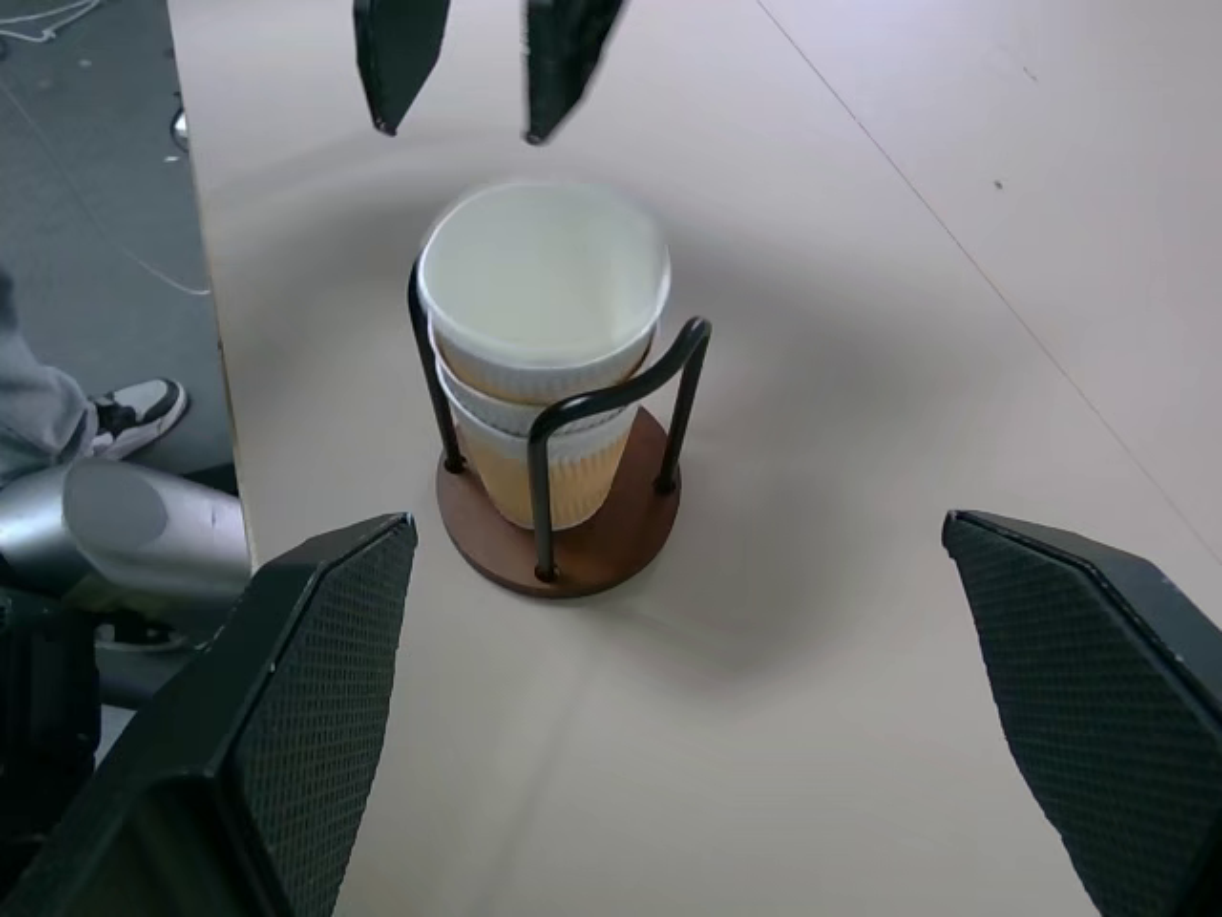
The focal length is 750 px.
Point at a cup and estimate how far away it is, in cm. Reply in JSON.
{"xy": [545, 276], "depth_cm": 20.6}
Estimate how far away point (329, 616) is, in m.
0.07
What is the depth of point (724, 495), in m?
0.34
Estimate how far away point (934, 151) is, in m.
0.47
